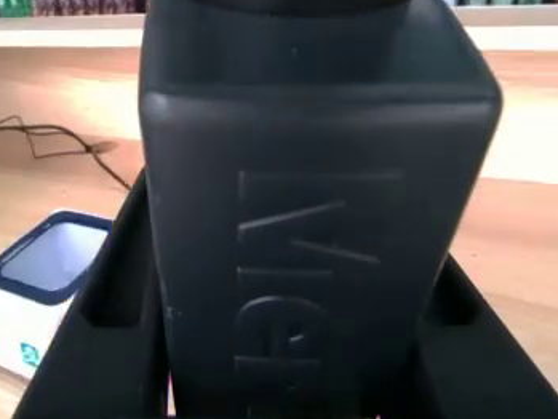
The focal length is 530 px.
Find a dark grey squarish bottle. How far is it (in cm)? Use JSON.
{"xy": [320, 103], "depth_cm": 4.9}
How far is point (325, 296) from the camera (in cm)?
6.5
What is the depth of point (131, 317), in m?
0.084
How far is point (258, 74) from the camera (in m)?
0.050
